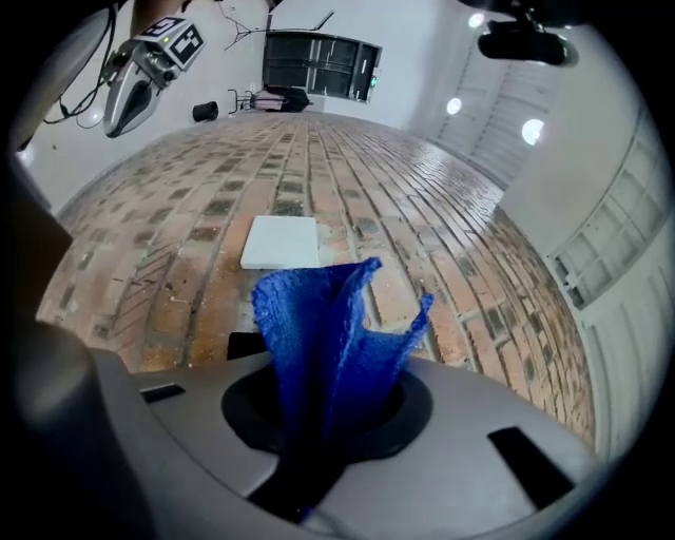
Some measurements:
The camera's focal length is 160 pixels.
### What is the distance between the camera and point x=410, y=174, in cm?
roughly 50.3 cm

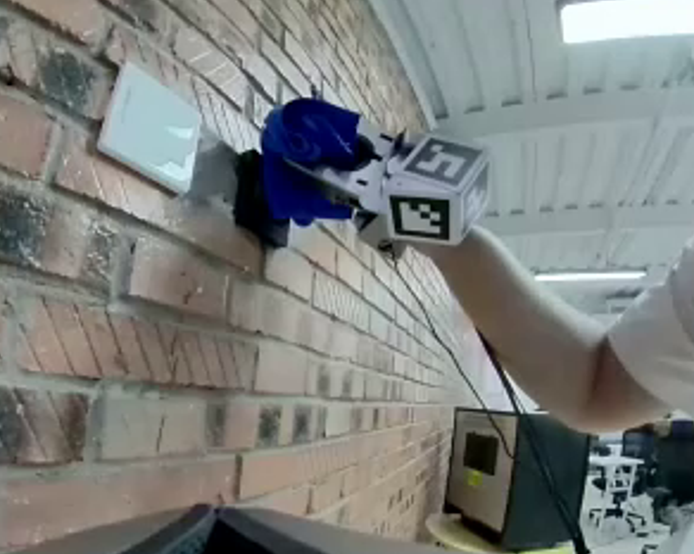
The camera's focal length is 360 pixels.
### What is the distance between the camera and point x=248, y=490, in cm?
roughly 34.4 cm

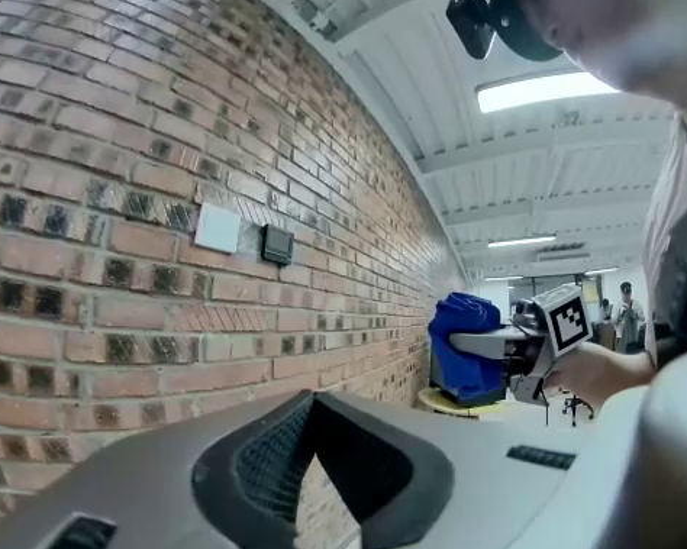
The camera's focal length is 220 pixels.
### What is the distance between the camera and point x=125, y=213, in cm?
roughly 24.6 cm

